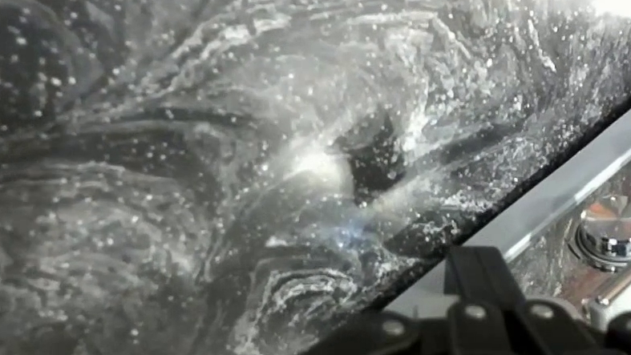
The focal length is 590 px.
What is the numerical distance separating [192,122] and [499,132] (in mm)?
131

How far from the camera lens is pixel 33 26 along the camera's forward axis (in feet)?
0.478

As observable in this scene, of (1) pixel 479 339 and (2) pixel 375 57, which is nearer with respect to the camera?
(1) pixel 479 339

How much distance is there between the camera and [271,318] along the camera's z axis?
213 millimetres

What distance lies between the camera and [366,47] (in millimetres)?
195

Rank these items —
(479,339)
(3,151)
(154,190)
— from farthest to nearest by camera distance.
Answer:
(154,190)
(3,151)
(479,339)

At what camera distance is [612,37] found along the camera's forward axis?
0.259 meters

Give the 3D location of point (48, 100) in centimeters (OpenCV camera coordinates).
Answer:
(-6.5, -1.9, 15.3)

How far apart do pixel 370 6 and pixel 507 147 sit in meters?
0.096

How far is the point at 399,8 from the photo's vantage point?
19.6 centimetres

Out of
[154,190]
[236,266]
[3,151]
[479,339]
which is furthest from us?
[236,266]

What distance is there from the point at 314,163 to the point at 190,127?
0.045 m

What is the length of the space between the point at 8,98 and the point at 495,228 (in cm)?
18.0

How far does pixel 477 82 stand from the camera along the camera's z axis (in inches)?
8.88

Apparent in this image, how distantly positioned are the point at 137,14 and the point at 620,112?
9.17 inches

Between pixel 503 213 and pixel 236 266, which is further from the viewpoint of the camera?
pixel 503 213

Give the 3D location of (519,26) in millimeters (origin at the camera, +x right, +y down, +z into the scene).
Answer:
(79, -58, 227)

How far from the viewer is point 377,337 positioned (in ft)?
0.370

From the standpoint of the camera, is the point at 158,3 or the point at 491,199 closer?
the point at 158,3

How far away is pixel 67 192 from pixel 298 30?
0.079m

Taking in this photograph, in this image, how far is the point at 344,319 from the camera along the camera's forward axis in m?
0.233

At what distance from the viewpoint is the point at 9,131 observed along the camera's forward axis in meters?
0.150

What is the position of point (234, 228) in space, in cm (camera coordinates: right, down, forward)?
(-2.6, 1.7, 19.2)
